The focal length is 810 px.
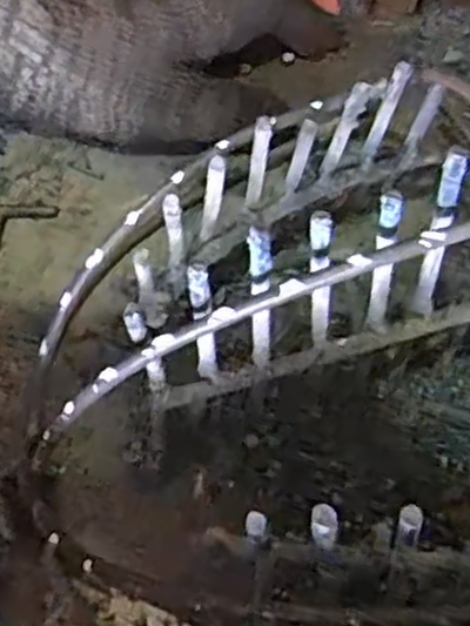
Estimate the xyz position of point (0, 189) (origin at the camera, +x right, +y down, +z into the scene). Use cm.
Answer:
(-10.6, -5.6, 36.6)

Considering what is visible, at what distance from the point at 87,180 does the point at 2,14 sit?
8.1cm

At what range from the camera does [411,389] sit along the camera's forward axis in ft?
1.059

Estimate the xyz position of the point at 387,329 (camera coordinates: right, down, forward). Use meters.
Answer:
(0.050, 0.005, 0.271)

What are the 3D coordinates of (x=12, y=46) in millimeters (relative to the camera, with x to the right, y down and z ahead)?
(-94, -112, 333)

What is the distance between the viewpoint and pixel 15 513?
0.991 feet

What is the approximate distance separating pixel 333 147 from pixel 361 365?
0.285ft

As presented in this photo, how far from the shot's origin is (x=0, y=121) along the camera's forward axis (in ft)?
1.254

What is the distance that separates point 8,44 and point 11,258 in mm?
91

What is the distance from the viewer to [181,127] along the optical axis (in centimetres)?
35.1

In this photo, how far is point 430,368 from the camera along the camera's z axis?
32.5 centimetres

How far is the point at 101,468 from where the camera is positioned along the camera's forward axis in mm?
308

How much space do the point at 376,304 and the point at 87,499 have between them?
0.414ft

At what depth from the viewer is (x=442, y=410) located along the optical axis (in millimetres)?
319

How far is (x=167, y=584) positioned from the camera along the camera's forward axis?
0.293m

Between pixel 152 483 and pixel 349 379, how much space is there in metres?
0.085

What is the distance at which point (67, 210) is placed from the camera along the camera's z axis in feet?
1.186

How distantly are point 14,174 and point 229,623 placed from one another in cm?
21.0
